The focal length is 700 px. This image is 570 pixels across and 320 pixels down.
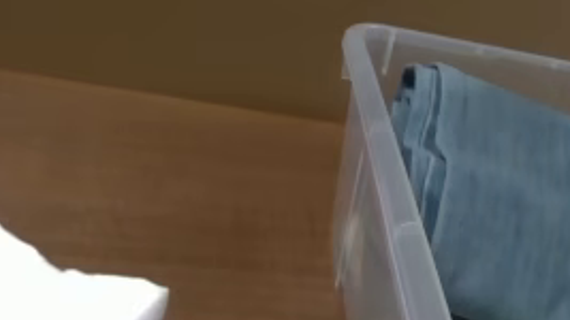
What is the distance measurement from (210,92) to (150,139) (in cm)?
9.5

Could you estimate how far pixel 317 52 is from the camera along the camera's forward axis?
0.59 m

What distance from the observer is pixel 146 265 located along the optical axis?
398 millimetres

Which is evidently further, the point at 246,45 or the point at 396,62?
the point at 246,45

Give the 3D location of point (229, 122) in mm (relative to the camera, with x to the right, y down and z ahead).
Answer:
(-45, -30, 587)

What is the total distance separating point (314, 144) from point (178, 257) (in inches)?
7.89

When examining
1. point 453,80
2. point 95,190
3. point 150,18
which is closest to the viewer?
point 453,80

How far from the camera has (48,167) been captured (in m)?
0.48

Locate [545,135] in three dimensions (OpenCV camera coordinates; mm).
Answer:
(153, -15, 400)

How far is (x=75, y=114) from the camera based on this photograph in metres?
0.55

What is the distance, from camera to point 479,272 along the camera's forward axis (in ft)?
1.00

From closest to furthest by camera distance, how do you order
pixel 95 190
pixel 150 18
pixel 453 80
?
pixel 453 80 → pixel 95 190 → pixel 150 18

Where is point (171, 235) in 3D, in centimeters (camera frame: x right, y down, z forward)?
(-6.9, 4.7, 42.9)

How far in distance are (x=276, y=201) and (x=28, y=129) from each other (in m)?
0.19

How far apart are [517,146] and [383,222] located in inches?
7.44

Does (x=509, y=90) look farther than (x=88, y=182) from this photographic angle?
No

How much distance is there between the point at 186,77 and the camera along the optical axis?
0.61 metres

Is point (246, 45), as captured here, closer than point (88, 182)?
No

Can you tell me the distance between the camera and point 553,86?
430mm

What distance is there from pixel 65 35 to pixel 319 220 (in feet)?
0.89

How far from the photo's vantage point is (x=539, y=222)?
1.092 feet

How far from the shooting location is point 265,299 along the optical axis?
0.39 meters

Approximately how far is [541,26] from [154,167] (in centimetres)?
33.8
